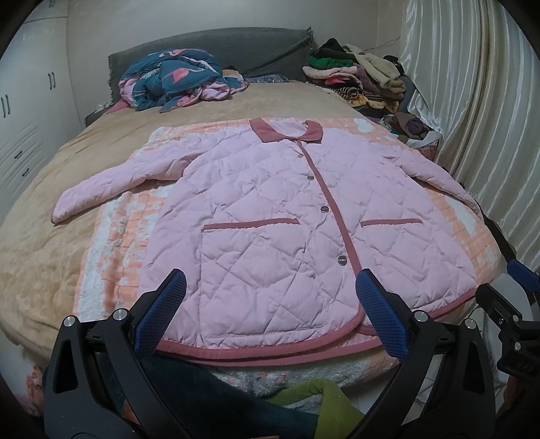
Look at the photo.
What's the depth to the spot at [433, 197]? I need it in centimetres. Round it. 42 cm
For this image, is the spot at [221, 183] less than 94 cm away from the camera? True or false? true
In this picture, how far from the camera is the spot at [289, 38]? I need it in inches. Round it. 60 in
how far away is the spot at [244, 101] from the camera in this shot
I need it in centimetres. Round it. 102 cm
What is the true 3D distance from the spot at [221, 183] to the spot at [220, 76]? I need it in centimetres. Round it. 104 cm
